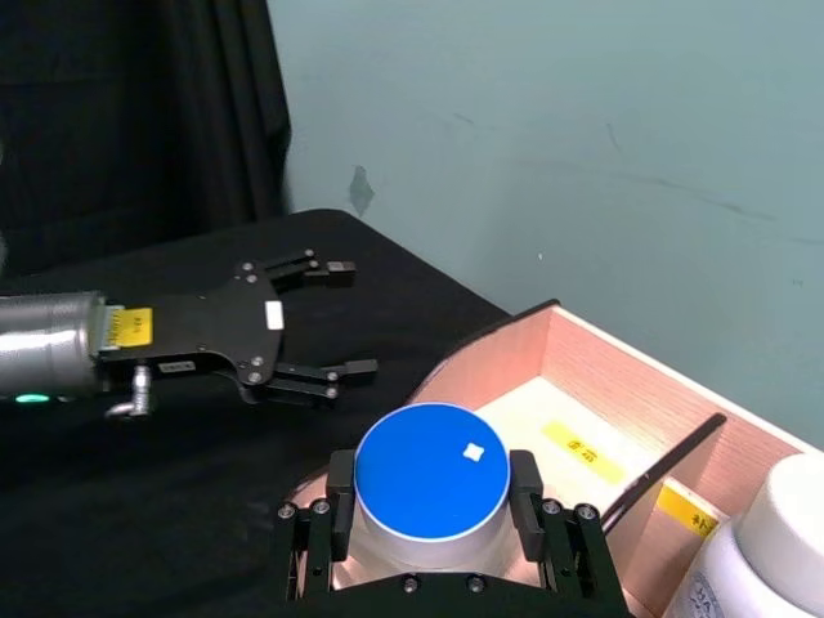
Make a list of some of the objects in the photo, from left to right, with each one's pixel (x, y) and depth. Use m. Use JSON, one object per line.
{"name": "black curtain", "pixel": [125, 124], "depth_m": 0.793}
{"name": "white plastic bottle", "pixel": [767, 560], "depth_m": 0.136}

